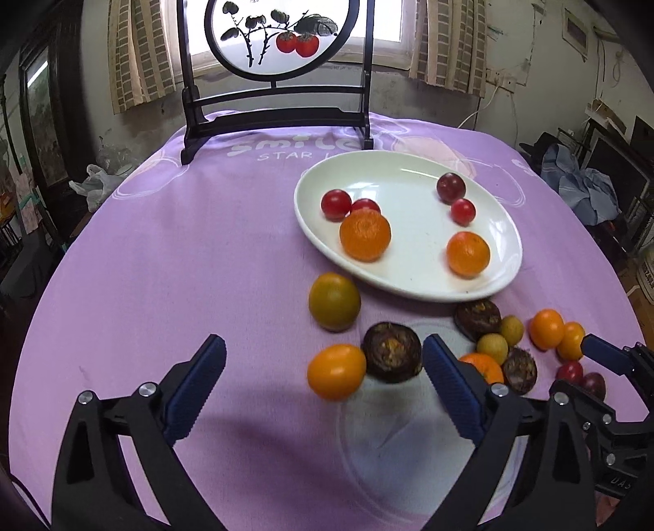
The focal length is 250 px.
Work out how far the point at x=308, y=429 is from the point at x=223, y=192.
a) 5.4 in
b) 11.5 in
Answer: b)
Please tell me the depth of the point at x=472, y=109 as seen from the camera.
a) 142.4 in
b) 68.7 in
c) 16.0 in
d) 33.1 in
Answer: d)
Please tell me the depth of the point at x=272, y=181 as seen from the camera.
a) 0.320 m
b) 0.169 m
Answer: a)
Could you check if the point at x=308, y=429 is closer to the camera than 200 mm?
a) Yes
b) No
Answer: a)
